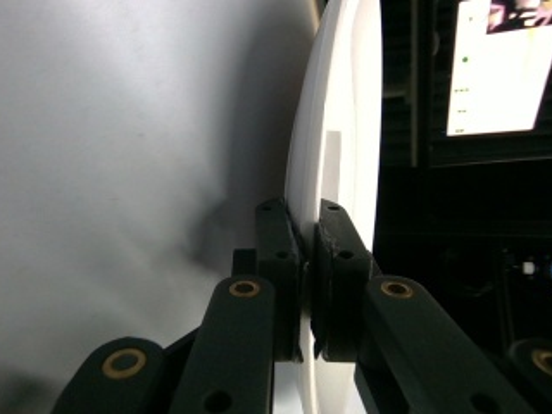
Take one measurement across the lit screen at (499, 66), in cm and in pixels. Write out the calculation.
Actual size ≈ 33.9 cm
Edge pixels: (452, 63), (550, 71)
Size in pixels = √((550 - 452)² + (71 - 63)²) = 98 px
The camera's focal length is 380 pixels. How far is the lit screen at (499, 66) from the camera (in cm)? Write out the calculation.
Depth = focal length × actual size / size in pixels = 380 × 33.9 / 98 = 131.4 cm
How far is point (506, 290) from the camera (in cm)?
128.3
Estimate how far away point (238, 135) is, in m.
0.13
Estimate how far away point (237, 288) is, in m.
0.07
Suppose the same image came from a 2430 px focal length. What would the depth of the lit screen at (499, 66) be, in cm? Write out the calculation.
Depth = focal length × actual size / size in pixels = 2430 × 33.9 / 98 = 840.6 cm
